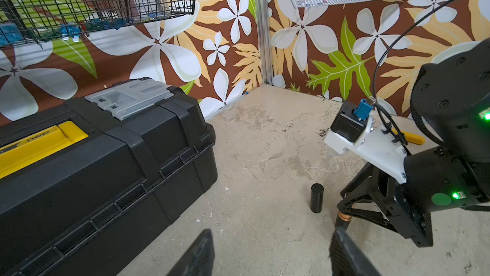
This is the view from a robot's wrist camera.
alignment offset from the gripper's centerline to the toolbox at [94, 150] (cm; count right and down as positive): (-20.5, 4.3)
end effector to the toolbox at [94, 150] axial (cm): 13.4
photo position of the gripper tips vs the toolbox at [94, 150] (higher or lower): lower
